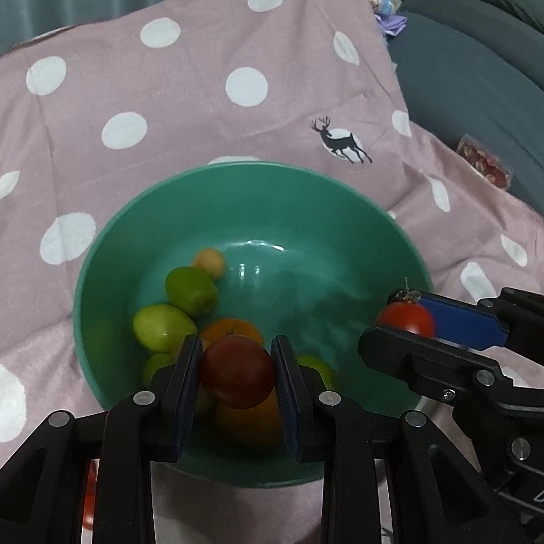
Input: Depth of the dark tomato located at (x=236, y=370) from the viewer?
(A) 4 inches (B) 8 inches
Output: A
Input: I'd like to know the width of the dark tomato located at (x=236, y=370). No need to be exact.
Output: 1 inch
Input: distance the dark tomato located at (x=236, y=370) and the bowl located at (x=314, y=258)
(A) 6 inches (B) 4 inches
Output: A
